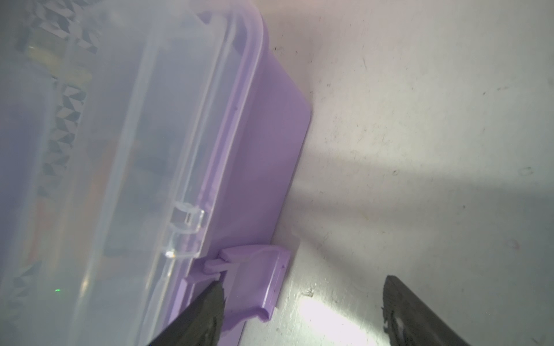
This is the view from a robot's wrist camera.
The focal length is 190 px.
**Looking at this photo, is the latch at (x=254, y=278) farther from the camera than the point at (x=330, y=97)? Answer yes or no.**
No

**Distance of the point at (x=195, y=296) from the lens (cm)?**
8.2 cm

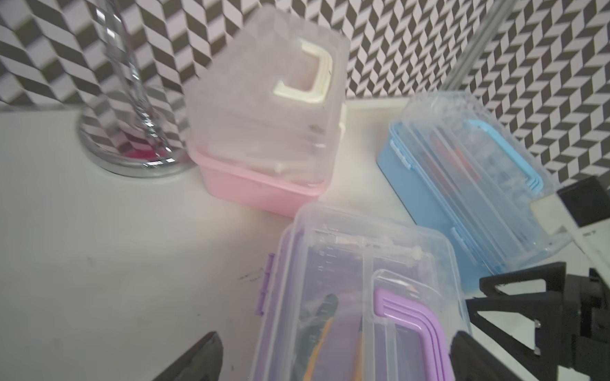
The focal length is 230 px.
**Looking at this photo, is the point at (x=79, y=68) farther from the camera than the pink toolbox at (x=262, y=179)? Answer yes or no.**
Yes

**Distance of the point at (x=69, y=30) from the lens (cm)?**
31.2 cm

